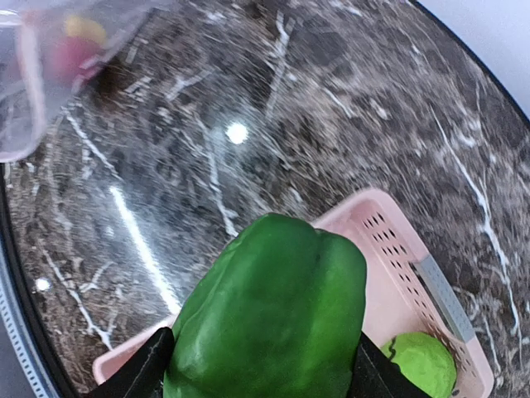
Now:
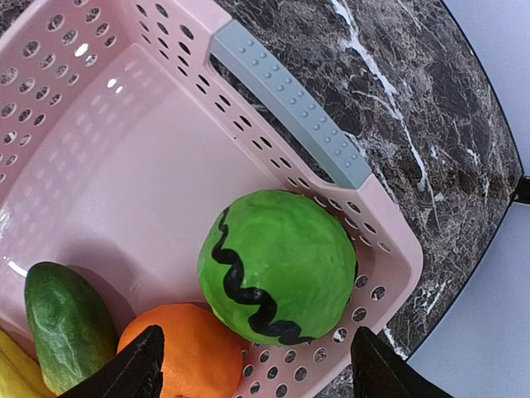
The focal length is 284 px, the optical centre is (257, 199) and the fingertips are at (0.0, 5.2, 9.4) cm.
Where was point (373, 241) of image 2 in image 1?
[467, 369]
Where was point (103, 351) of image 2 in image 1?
out of view
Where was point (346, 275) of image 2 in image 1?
[448, 386]
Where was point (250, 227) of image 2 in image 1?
[407, 353]
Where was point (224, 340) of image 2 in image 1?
out of view
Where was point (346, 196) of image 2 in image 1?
[459, 344]
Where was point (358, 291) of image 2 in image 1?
[451, 397]
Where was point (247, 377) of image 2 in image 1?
out of view
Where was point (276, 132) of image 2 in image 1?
[432, 303]
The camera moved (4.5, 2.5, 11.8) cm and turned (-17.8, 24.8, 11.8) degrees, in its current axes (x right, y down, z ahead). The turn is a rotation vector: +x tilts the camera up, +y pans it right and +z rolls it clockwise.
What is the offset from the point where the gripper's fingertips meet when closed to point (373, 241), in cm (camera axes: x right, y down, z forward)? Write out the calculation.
Same point in image 1: (467, 369)
Lens distortion: too large to triangulate
Estimated depth ≈ 13.7 cm
Right of the camera ≈ 6.0 cm
Down from the camera ≈ 2.2 cm
From the fingertips = (right, down, depth) − fingertips = (6.0, 2.2, 13.7) − (0.0, 5.2, 9.4) = (6.0, -3.0, 4.3) cm
Between the fingers? no
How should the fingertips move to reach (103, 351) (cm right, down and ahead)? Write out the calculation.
Same point in image 1: out of view, so can't triangulate
Estimated depth ≈ 12.9 cm
Right of the camera ≈ -8.7 cm
Down from the camera ≈ 8.6 cm
From the fingertips = (right, down, depth) − fingertips = (-8.7, 8.6, 12.9) − (0.0, 5.2, 9.4) = (-8.7, 3.4, 3.5) cm
Between the fingers? no
